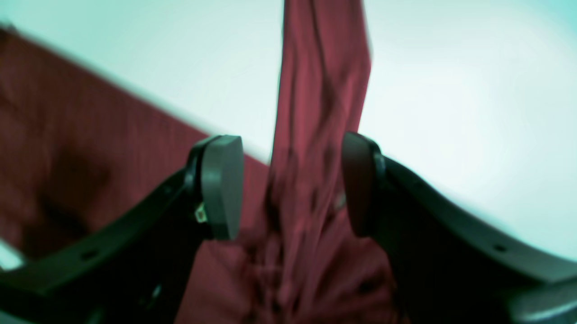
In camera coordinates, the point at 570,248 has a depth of 9.3 in.
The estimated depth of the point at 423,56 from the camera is 10.6 in.
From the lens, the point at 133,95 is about 10.0 in away.
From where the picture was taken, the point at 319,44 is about 10.6 in away.
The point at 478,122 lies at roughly 10.1 in from the camera.
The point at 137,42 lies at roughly 10.4 in from the camera.
